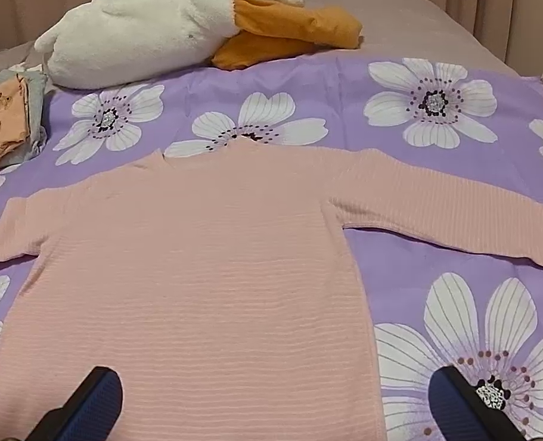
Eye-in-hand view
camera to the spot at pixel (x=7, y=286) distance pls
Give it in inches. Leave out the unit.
14.5

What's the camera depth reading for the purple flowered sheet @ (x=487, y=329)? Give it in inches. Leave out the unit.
10.7

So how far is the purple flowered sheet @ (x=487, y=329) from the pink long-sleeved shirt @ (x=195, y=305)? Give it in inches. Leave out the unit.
10.5

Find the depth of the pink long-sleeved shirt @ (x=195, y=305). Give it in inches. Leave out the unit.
12.7

